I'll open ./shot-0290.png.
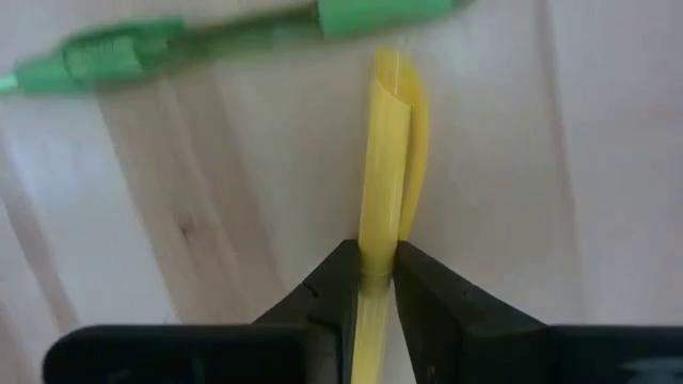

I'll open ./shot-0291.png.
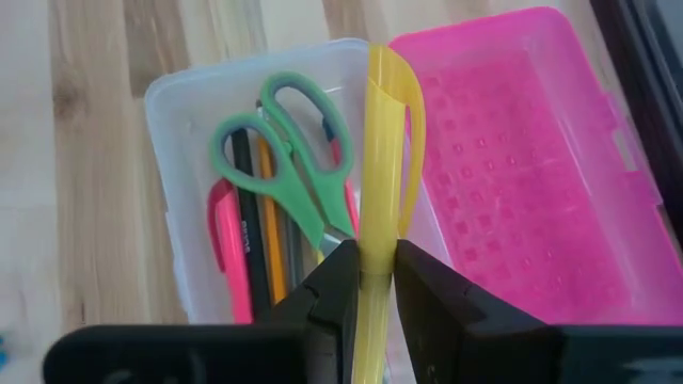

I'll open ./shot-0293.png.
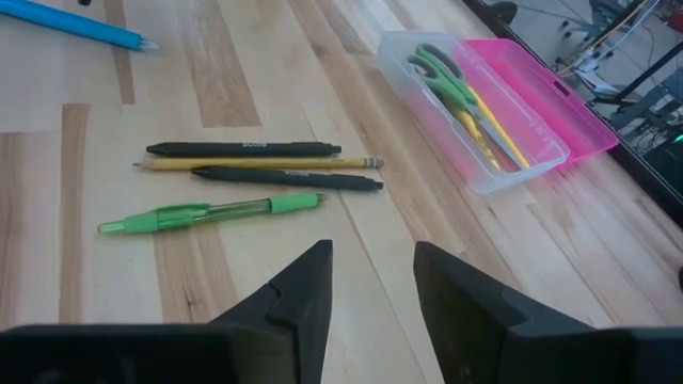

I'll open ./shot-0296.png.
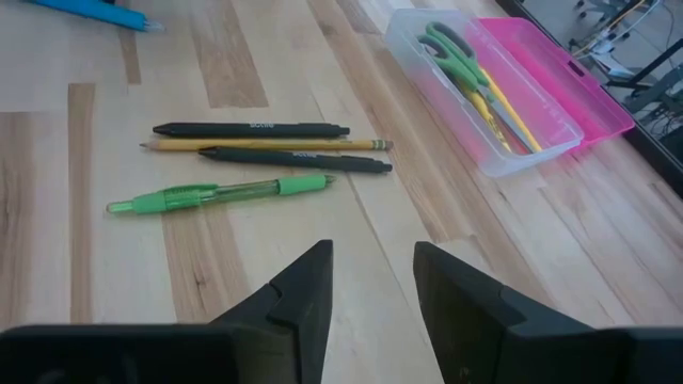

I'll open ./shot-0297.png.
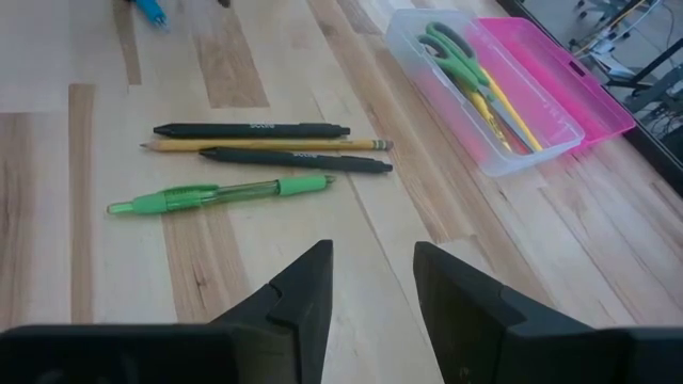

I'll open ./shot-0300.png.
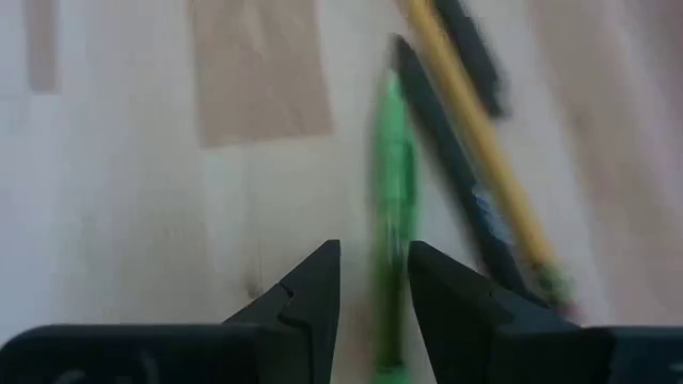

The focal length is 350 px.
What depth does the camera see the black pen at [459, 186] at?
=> ~118 millimetres
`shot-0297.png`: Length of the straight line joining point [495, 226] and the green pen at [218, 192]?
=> ~225 millimetres
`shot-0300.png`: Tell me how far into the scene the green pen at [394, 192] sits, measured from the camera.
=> ~112 millimetres
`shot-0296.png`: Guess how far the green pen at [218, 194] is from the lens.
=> ~217 millimetres
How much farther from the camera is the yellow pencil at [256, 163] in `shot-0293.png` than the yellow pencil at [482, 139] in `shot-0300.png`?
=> 135 millimetres
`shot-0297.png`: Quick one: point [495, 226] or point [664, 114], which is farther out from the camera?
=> point [664, 114]
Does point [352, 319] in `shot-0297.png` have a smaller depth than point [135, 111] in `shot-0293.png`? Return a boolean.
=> true
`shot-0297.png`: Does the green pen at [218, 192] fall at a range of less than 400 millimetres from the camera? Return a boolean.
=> true
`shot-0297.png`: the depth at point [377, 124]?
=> ~319 millimetres
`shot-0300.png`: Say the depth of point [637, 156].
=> ~133 millimetres
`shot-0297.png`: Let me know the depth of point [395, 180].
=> ~287 millimetres
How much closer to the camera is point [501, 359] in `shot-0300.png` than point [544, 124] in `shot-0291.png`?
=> 190 millimetres
